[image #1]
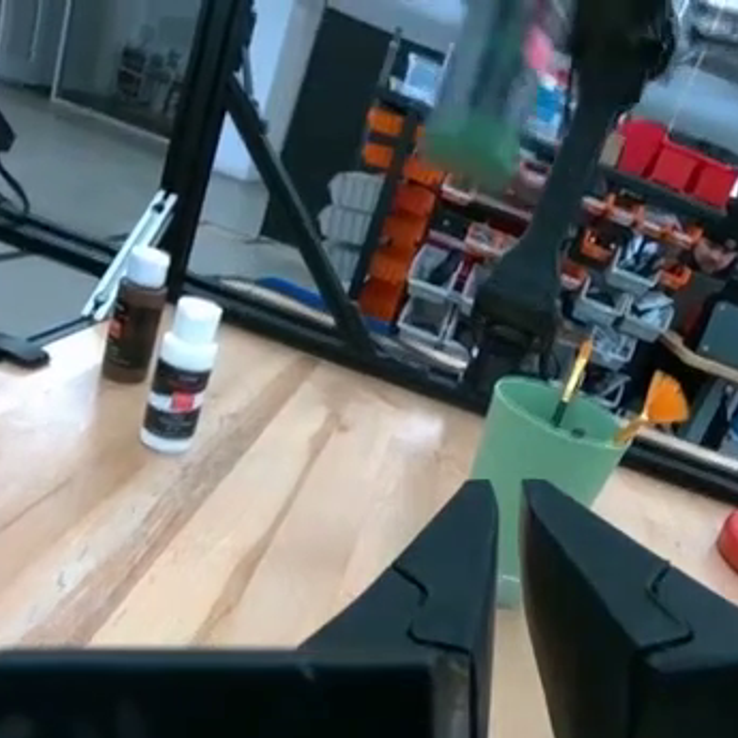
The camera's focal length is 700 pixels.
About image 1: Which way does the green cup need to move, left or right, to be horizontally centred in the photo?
left
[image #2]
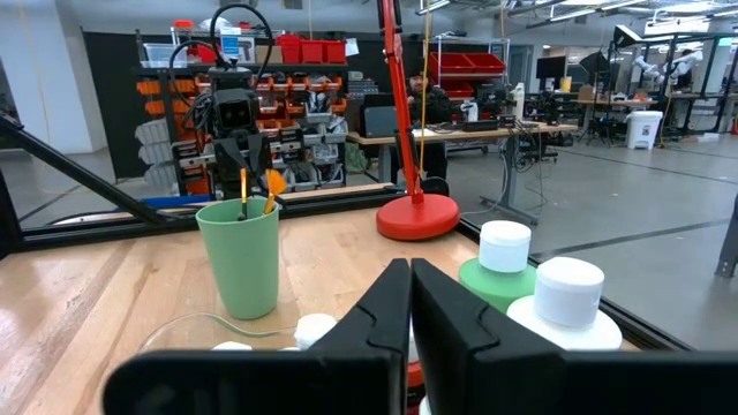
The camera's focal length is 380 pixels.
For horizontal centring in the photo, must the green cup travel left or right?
right
